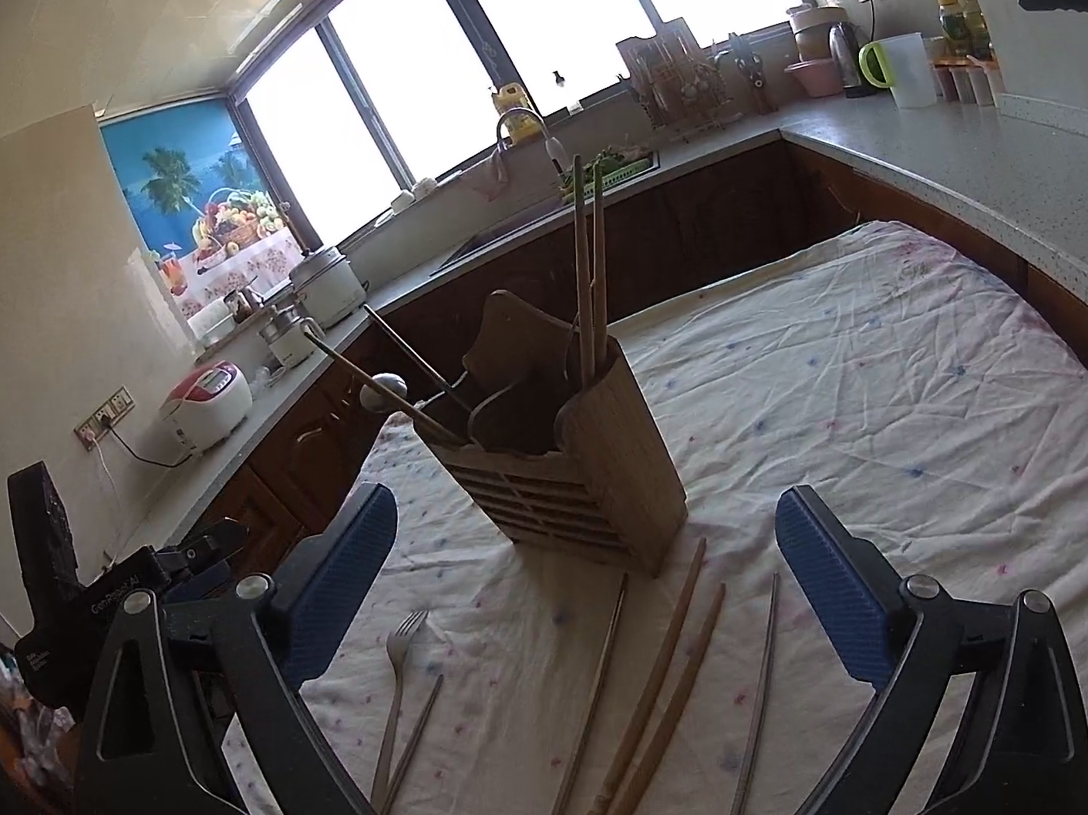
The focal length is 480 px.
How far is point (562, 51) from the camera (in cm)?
166.6
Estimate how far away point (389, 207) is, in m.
2.10
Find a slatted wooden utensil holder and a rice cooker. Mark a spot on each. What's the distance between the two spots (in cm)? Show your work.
Slatted wooden utensil holder: at (604, 495), depth ~ 24.9 cm
Rice cooker: at (210, 401), depth ~ 102.8 cm
Difference across the image ~ 105.9 cm
Depth difference = 102.8 - 24.9 = 77.9 cm
Straight-line distance = sqrt(difference across the image**2 + depth difference**2) = sqrt(105.9**2 + 77.9**2) = 131.5 cm
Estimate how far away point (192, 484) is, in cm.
88.9
